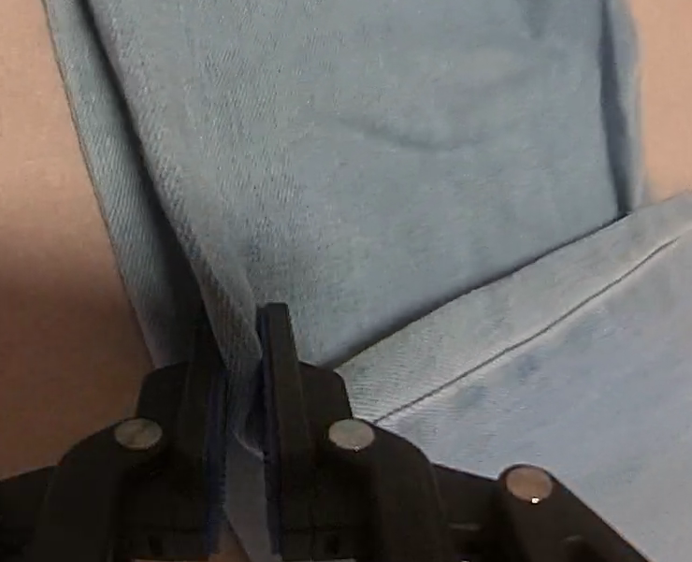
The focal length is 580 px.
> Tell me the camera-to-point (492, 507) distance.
approx. 76 millimeters
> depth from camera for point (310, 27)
approx. 130 millimeters
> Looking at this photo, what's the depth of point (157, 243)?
approx. 116 millimeters
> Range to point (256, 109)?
approx. 124 millimeters
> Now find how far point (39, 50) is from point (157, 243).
approx. 52 millimeters
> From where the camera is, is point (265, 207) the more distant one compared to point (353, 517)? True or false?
true
